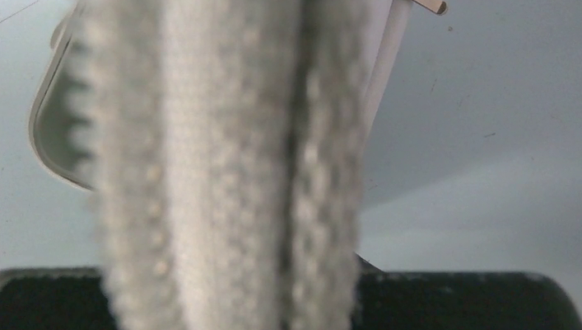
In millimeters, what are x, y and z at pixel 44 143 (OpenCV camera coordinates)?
(-169, -15, 237)

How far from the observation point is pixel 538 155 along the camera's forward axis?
0.323 meters

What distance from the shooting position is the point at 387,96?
0.327 meters

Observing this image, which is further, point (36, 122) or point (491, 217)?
point (491, 217)

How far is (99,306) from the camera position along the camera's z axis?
0.106 ft

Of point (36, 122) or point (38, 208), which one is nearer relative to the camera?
point (36, 122)

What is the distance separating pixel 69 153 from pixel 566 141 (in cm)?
41.4

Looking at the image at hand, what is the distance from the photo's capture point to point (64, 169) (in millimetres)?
239

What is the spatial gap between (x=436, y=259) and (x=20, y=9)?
1.492 ft

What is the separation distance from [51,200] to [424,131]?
0.346 meters

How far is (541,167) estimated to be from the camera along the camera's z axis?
322 mm

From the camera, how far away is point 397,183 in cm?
32.0

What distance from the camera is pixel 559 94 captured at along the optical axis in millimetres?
328

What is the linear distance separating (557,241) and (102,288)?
38.4cm

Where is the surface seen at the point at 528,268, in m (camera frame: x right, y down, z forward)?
(0.209, 0.091, 0.314)

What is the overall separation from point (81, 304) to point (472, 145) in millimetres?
346

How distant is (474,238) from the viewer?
316mm

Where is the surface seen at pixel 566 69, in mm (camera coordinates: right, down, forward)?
(254, -88, 330)

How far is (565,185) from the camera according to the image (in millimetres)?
320

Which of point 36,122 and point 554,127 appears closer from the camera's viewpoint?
point 36,122

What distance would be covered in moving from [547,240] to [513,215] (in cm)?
3.6
